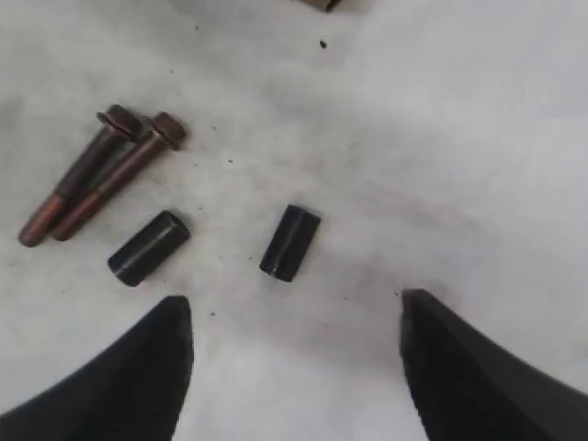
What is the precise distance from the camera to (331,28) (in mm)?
225

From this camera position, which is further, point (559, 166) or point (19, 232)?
point (559, 166)

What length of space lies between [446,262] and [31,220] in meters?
0.201

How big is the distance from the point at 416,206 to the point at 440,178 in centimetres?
1.9

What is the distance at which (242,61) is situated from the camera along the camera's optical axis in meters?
0.219

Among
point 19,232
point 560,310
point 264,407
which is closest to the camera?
point 19,232

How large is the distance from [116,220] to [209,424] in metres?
0.110

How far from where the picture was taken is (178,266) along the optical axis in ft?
0.715

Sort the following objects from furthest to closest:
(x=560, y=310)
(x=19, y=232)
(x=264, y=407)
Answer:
(x=560, y=310) → (x=264, y=407) → (x=19, y=232)

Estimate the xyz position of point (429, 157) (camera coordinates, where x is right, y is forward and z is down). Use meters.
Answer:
(0.070, 0.234, -0.022)

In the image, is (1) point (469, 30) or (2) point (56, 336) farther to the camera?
(1) point (469, 30)

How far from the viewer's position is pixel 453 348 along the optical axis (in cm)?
8.8

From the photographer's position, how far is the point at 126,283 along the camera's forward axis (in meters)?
0.200

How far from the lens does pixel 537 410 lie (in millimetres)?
66

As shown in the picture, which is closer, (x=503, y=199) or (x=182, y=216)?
(x=182, y=216)

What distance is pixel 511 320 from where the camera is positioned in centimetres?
24.4

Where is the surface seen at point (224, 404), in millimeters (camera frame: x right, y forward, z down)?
(-34, 224, 101)

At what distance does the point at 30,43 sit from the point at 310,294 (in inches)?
6.92

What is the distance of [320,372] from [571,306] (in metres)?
0.143

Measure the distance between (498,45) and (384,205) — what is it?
103mm

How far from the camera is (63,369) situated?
0.698 feet

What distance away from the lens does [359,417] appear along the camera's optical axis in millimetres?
235

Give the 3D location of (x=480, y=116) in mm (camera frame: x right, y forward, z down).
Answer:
(98, 237, -44)
